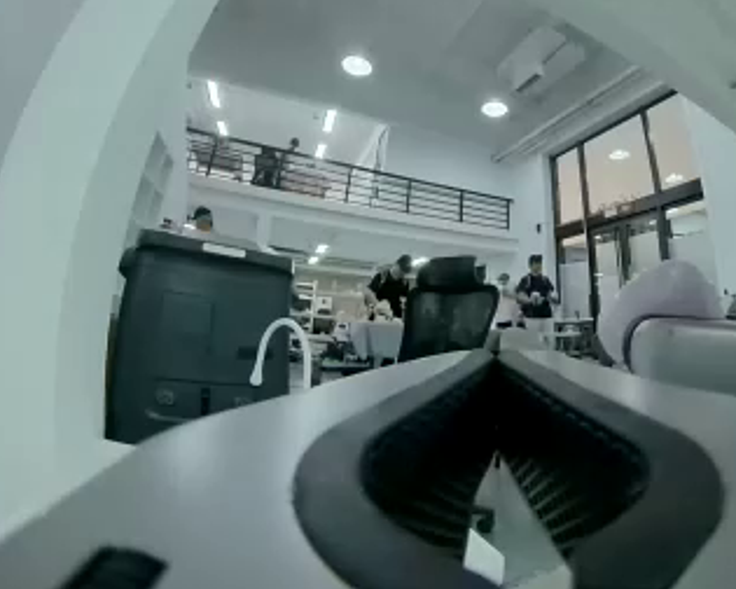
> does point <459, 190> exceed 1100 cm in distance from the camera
no
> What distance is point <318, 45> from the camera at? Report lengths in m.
Maybe 5.006 m.
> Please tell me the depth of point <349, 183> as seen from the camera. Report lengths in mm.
I'd estimate 6223 mm.
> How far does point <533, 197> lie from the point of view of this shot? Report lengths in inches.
That's 245.2 in.
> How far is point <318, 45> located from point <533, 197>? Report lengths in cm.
That's roughly 493.4 cm.
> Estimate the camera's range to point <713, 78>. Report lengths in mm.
Roughly 1271 mm from the viewpoint.
